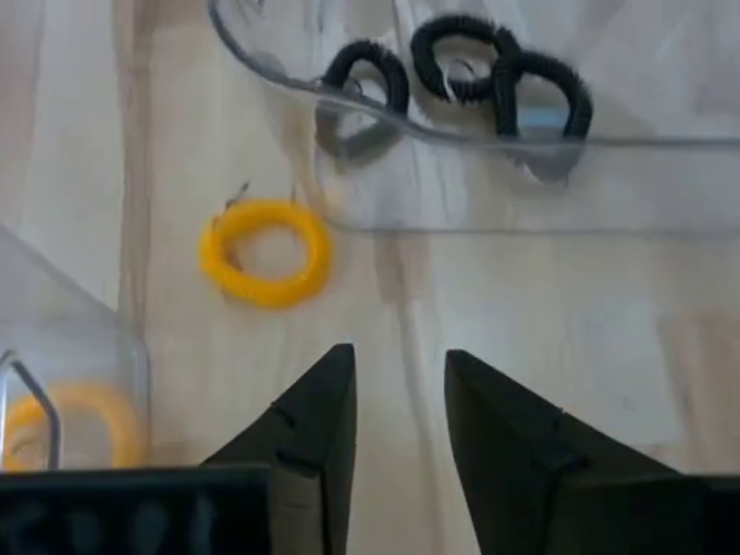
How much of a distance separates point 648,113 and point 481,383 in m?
0.21

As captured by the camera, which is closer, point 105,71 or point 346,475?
point 346,475

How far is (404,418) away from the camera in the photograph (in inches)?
7.61

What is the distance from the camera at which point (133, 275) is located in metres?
0.21

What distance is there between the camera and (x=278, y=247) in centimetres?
21.4

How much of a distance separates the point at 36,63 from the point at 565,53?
0.26 meters

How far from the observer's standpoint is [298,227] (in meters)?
0.21

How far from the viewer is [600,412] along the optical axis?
19.5 cm

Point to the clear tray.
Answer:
(666, 142)

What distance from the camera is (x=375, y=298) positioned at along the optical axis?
20.8cm

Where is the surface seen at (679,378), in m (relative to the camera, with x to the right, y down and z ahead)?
(0.123, 0.040, 0.199)

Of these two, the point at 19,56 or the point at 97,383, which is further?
the point at 19,56

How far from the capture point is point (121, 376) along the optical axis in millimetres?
196

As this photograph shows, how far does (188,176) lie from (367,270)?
9.2cm

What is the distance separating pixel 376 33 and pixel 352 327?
0.15m

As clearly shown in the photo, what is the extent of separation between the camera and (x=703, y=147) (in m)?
0.23

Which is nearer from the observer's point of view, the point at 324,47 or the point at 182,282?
the point at 182,282

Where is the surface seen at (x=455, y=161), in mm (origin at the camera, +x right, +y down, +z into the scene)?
(39, -53, 227)
